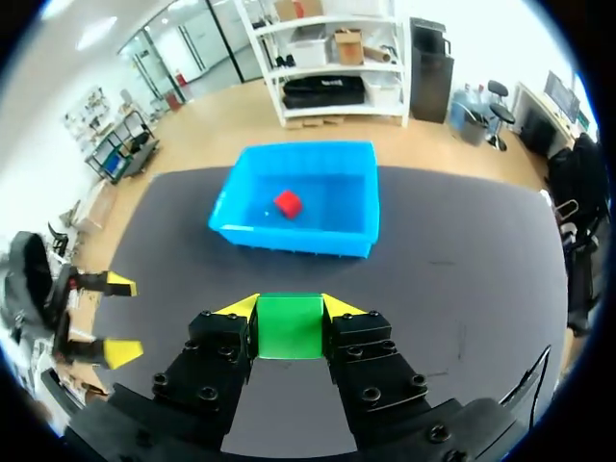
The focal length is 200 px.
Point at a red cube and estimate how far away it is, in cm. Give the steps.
Location: (287, 204)
Edges: (279, 194), (298, 213)
Span in the image = sqrt((298 - 279)**2 + (213 - 194)**2) = 27 px
True span ~ 4.2 cm
Depth = focal length * true span / span in the image = 200 * 4.2 / 27 = 31.1 cm
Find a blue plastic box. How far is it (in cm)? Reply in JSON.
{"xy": [289, 239], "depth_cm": 25.4}
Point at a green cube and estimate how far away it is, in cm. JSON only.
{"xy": [289, 326], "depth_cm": 9.4}
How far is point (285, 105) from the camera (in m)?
1.574
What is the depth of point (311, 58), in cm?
108.8
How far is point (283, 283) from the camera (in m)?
0.282
